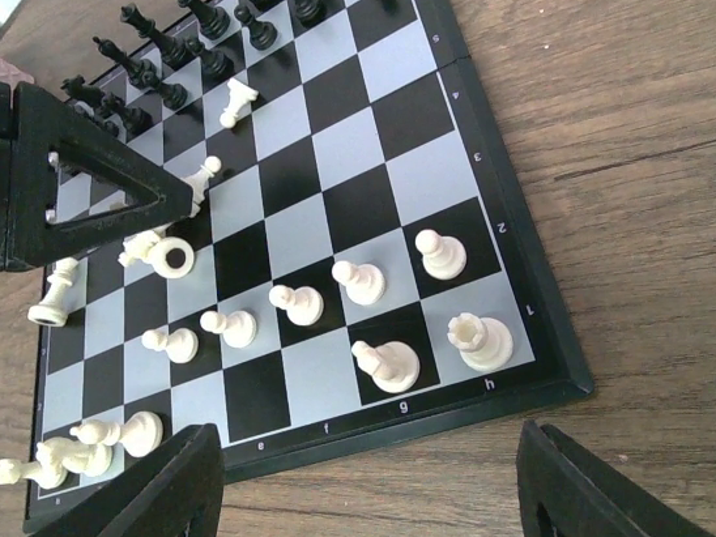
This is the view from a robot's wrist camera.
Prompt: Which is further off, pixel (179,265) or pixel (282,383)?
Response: pixel (179,265)

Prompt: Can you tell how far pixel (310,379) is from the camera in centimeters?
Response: 20.1

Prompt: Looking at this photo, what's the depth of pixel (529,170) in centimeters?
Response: 20.1

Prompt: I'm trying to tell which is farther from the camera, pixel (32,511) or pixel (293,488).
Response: pixel (32,511)

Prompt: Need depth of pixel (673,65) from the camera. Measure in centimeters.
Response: 18.7

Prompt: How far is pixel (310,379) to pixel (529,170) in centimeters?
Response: 12.0

